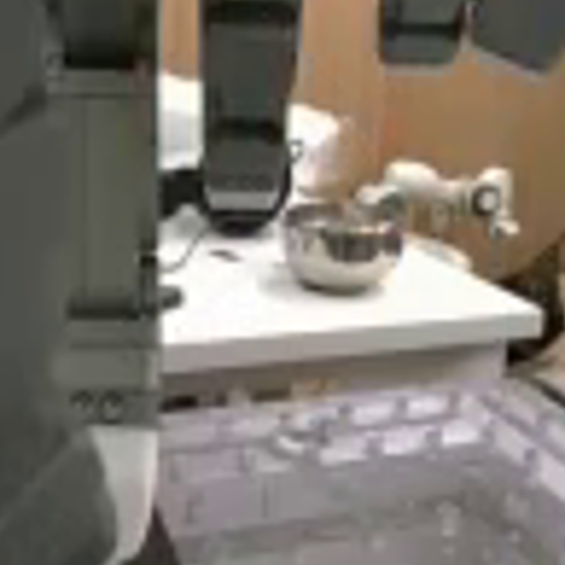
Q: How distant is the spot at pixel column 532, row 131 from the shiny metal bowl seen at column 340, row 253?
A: 254.7cm
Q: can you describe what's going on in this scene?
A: a shiny metal bowl sits on a white tabletop, with a white robot-arm-like device behind it and a tan surface in the background. a pale, see-through plastic bin or crate with a grid of openings is in front of the table. dark grey mechanical parts fill the left side and hang into the top of the view.
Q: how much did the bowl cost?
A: can't tell from the photo
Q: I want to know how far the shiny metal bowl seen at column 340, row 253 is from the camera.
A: 73.2cm
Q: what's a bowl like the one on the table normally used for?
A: holding or mixing food
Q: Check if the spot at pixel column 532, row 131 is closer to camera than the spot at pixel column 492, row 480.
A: No
